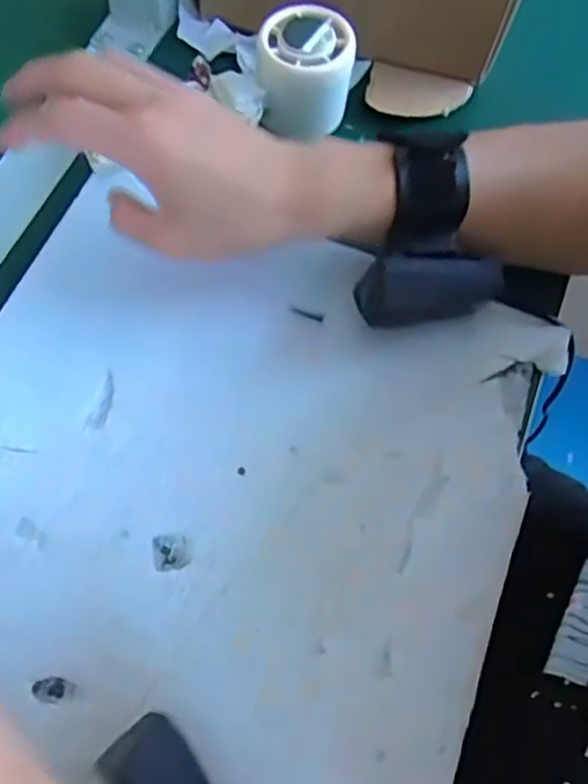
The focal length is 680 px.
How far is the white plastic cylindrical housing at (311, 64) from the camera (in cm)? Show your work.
Opposite edges: (305, 3), (305, 143)
Real size ≈ 8.3 cm
Apparent size = 143 - 3 = 140 px
Depth = focal length × real size / apparent size = 680 × 8.3 / 140 = 40.3 cm
